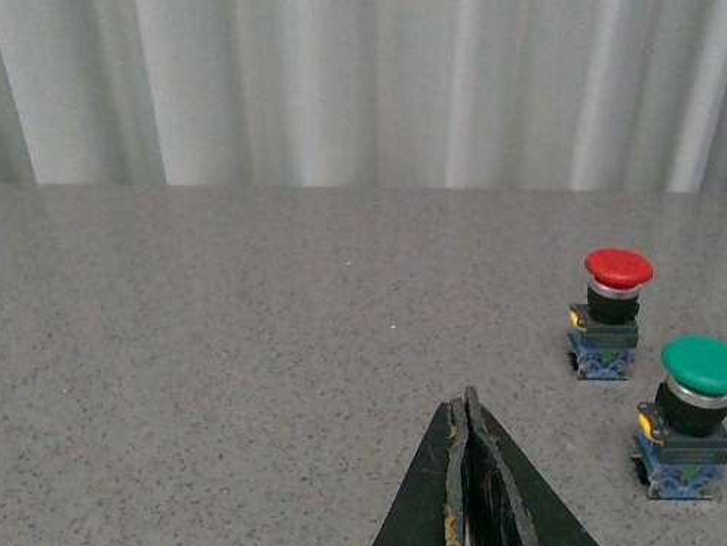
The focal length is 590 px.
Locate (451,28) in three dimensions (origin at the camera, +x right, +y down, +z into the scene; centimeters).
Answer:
(9.0, -24.6, 59.9)

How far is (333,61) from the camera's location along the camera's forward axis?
2.073 ft

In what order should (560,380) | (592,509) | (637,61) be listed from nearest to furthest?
(592,509) < (560,380) < (637,61)

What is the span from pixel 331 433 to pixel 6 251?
39.8 cm

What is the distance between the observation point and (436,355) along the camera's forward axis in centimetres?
39.3

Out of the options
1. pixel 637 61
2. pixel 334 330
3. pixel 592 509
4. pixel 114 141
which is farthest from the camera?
pixel 114 141

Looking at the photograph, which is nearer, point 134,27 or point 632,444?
point 632,444

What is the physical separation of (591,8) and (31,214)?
613 millimetres

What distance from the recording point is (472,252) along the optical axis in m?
0.529

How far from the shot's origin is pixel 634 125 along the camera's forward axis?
65.1 cm

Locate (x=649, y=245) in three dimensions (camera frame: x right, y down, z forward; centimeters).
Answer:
(26.5, -2.6, 53.4)

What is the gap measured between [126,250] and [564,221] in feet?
1.379

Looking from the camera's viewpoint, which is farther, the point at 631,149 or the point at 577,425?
the point at 631,149

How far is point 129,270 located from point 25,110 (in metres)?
0.290

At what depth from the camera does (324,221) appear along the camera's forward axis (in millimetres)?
601

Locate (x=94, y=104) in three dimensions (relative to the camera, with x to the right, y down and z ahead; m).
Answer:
(-0.302, -0.189, 0.685)

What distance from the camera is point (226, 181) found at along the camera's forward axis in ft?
2.329

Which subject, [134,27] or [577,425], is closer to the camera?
[577,425]

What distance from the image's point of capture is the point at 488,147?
660 mm

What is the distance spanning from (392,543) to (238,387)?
31.7cm

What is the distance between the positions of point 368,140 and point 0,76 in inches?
16.38

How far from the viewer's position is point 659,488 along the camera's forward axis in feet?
0.914

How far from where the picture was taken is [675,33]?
60.9cm
